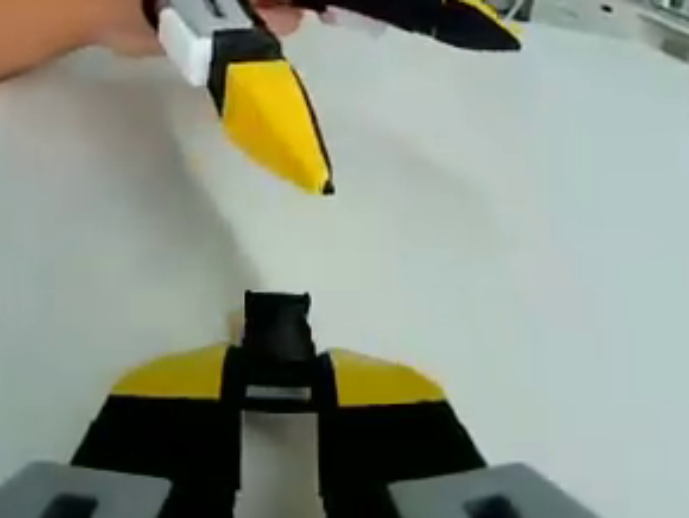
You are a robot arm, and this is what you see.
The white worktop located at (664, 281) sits 21 cm from the camera.
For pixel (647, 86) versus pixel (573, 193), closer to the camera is pixel (573, 193).
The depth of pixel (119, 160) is 23 cm.
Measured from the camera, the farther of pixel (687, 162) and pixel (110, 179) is pixel (687, 162).
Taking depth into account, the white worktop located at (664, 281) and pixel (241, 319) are 20 cm apart.
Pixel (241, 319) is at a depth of 16 cm.
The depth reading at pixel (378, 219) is 22 cm.
